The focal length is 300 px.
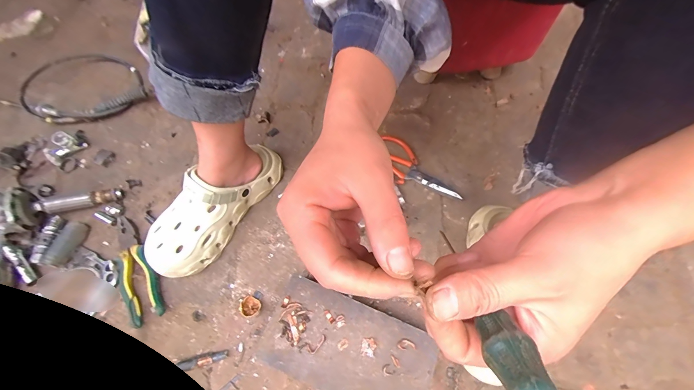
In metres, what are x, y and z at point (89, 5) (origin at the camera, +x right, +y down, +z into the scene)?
(-0.586, -0.432, 0.672)

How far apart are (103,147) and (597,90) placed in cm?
71.6

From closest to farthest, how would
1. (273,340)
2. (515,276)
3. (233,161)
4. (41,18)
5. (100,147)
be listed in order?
(515,276) → (273,340) → (233,161) → (100,147) → (41,18)

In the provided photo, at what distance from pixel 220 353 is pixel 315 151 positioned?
15.28 inches

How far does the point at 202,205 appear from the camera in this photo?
435mm

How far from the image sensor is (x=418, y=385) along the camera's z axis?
36.9cm

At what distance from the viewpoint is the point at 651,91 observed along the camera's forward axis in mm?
214

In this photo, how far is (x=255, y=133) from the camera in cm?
58.5

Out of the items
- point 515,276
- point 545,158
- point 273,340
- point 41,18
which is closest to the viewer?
point 515,276

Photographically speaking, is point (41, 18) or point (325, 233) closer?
point (325, 233)

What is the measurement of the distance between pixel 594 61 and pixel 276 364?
0.444 m

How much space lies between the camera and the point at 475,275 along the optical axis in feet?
0.476

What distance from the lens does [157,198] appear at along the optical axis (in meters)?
0.521

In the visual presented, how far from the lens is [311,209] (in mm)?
161

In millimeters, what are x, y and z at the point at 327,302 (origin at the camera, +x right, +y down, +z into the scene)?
(-27, 148, 406)

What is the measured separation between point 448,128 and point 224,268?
499mm

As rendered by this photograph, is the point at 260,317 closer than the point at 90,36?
Yes

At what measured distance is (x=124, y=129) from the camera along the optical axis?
56.7cm

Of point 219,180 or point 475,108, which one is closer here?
point 219,180

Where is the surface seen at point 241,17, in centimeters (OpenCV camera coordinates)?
(-10.0, -16.9, 28.1)

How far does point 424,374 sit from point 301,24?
765 mm

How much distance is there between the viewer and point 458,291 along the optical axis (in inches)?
5.58

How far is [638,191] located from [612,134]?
0.124 metres
